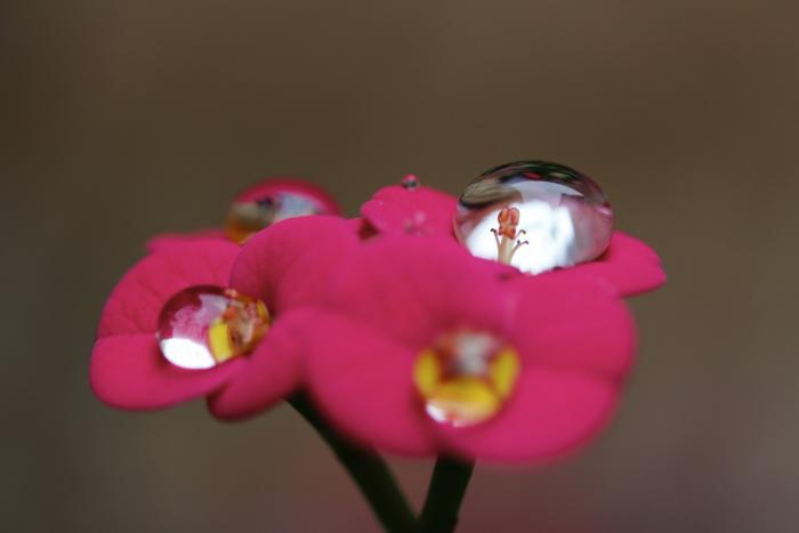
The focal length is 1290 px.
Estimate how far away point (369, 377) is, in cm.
4.2
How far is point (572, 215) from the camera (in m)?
0.054
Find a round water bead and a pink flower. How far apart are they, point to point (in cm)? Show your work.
Round water bead: pixel (534, 217), depth ≈ 5.4 cm
Pink flower: pixel (466, 355), depth ≈ 4.3 cm
Offset across the image ≈ 0.6 cm
Depth offset = 5.4 - 4.3 = 1.1 cm
Distance = √(offset across the image² + depth offset²) = √(0.6² + 1.1²) = 1.3 cm
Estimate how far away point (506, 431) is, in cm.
4.1
